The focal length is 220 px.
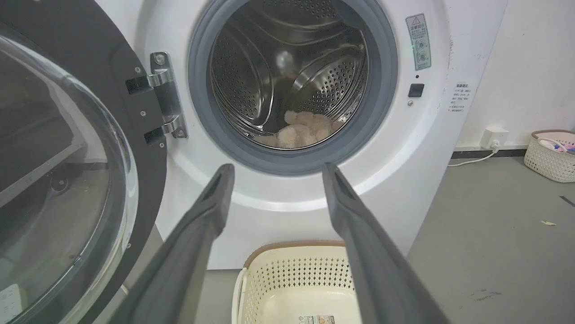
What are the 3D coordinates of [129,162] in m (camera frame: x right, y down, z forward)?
(-0.169, 0.006, 0.235)

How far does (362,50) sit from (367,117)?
0.11 metres

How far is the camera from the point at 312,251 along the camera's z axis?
0.50 meters

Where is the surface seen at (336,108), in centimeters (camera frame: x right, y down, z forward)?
(10.7, -10.0, 45.2)

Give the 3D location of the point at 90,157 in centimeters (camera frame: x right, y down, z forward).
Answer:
(-22.4, 0.1, 24.6)

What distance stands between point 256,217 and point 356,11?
1.342ft

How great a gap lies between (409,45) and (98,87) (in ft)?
1.38

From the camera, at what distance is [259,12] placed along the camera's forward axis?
14.29 inches

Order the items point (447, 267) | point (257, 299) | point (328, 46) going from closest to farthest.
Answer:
point (328, 46) < point (257, 299) < point (447, 267)

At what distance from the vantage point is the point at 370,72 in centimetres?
36.8

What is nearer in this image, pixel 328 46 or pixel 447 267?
pixel 328 46

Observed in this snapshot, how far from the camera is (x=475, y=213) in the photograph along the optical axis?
0.75 metres

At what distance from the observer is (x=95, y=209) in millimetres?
273

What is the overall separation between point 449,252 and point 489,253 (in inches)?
4.69

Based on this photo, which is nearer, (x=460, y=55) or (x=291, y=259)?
(x=460, y=55)

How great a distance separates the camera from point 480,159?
102.1 centimetres

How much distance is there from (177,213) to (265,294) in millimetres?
281

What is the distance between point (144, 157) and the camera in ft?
1.03

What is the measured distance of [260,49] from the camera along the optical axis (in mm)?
410

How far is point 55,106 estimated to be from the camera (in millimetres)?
195

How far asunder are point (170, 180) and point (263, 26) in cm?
33.1

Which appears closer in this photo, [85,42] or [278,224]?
[85,42]

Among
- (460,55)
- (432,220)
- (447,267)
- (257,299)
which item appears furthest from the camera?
(432,220)
